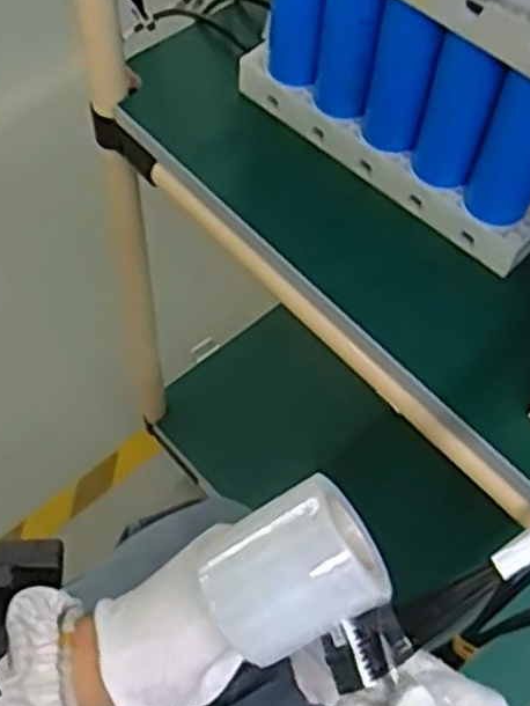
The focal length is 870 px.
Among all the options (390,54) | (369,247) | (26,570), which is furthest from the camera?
(369,247)

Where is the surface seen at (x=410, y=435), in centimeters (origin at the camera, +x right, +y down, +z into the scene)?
(17.8, 10.2, 107.1)

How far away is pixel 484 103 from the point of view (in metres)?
0.497

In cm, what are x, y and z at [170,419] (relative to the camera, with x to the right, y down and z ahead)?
(-11.7, 8.3, 107.8)

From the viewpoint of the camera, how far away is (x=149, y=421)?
3.513ft

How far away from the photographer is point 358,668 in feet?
1.198

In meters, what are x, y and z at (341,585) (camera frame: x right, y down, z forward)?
(0.031, 0.094, 0.352)

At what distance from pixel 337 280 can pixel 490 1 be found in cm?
21.1

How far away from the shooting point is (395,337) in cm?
57.1

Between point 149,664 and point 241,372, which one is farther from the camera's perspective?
point 241,372

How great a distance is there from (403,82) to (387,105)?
25 millimetres

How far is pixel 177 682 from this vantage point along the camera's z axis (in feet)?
1.245

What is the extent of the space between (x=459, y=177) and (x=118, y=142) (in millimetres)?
255

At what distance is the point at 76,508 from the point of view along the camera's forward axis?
118.6 cm

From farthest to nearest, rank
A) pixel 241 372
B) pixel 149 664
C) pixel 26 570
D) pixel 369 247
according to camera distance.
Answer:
1. pixel 241 372
2. pixel 369 247
3. pixel 26 570
4. pixel 149 664

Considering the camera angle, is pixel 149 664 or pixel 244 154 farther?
pixel 244 154

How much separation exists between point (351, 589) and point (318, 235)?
31.2 centimetres

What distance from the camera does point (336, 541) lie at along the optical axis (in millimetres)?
352

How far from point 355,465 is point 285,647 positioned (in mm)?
731

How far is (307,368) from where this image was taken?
42.48 inches

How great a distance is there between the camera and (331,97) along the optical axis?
584 mm

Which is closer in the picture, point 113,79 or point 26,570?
point 26,570

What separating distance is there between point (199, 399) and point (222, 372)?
4.5cm
